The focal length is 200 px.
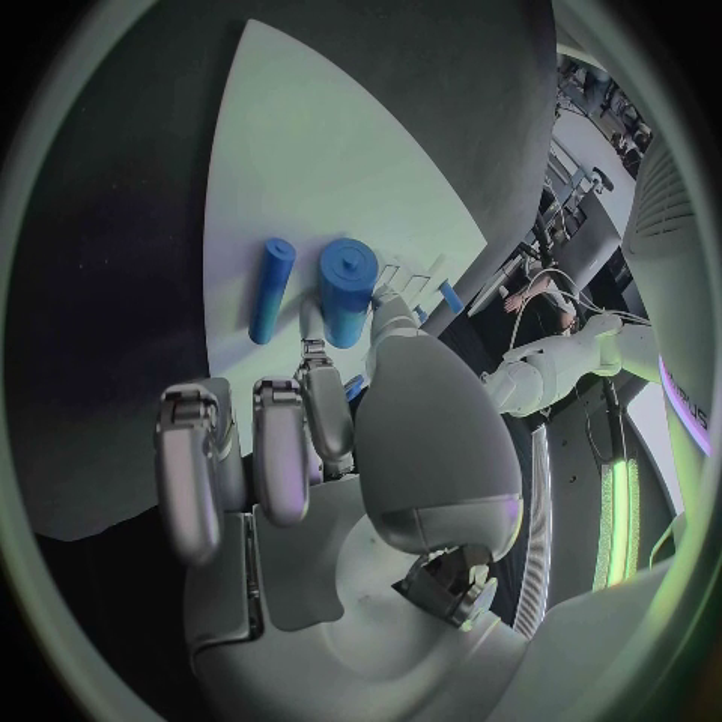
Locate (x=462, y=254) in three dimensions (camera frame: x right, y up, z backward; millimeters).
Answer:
(153, 120, -252)

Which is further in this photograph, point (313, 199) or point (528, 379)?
point (528, 379)

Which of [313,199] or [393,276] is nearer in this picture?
[313,199]

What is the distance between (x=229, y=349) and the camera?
115 millimetres

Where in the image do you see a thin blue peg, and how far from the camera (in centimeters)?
(271, 291), 8.6 centimeters

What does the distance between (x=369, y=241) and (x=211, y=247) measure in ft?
0.310

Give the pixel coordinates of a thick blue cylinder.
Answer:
(342, 291)

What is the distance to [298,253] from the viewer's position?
0.328 ft

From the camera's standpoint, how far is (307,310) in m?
0.121

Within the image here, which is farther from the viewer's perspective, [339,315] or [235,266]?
[339,315]

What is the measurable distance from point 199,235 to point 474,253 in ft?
1.156

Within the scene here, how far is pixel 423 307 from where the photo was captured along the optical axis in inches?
12.04

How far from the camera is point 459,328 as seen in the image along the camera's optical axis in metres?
2.007

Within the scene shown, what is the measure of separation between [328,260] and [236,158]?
6.1cm

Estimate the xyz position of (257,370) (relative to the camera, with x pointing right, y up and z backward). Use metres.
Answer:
(-0.079, -0.007, -0.155)

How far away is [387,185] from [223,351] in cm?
12.7

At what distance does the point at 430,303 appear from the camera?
0.318m

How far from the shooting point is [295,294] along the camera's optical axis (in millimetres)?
121

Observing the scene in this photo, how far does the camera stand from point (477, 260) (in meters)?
0.330
